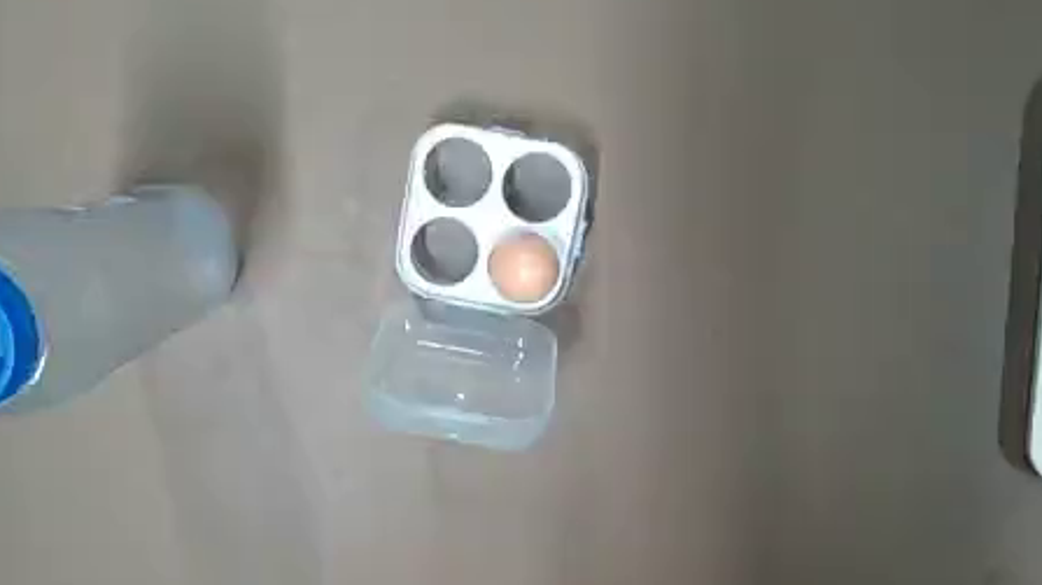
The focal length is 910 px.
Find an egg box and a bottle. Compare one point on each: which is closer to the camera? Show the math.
Egg box: at (486, 185), depth ≈ 54.5 cm
Bottle: at (12, 306), depth ≈ 34.9 cm
Comparison: 34.9 < 54.5
Closer to the camera: bottle
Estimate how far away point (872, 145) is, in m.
0.544
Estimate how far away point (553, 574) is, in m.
0.633
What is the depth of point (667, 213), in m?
0.559
